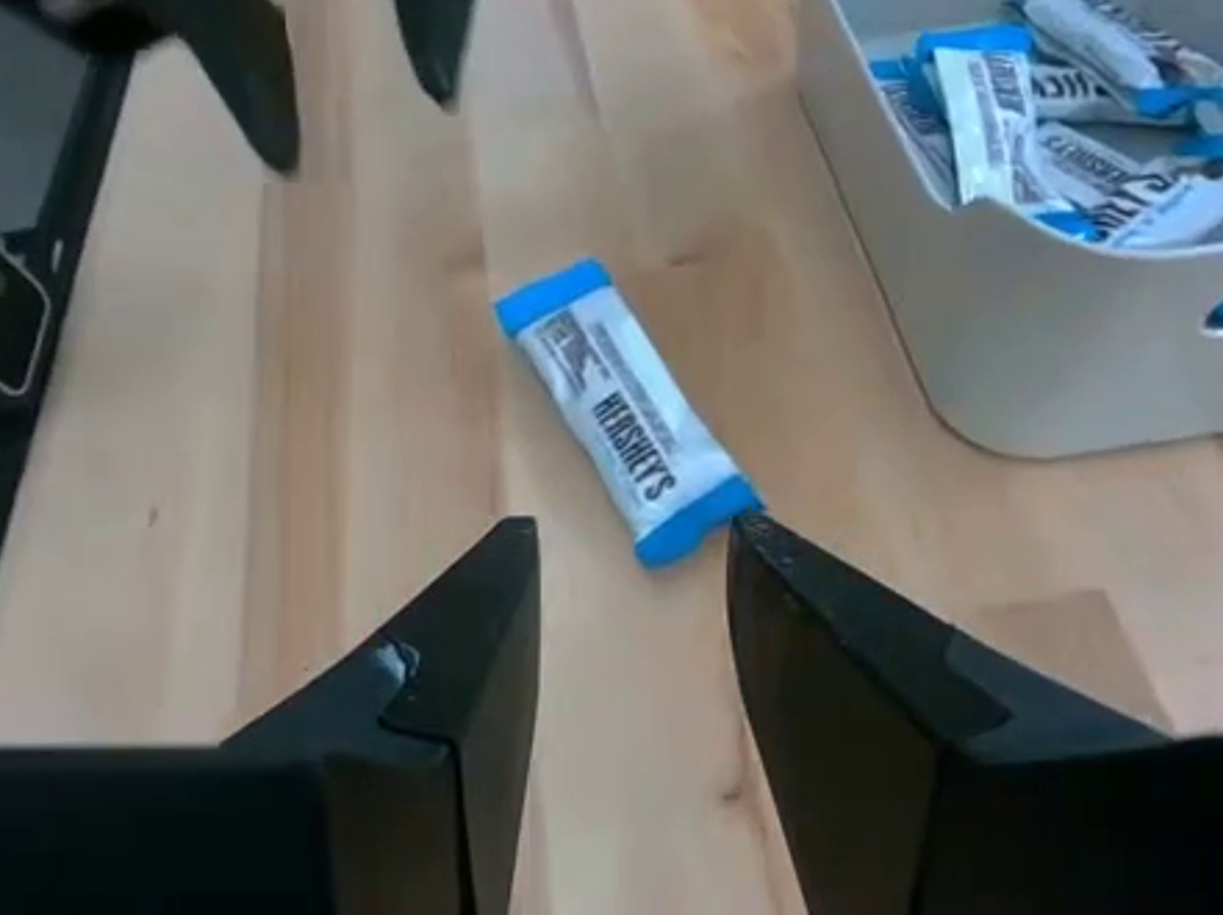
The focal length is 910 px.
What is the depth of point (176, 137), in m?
0.343
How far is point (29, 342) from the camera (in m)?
0.267
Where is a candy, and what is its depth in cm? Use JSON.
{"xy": [619, 417], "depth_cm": 23.0}
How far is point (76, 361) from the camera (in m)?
0.281
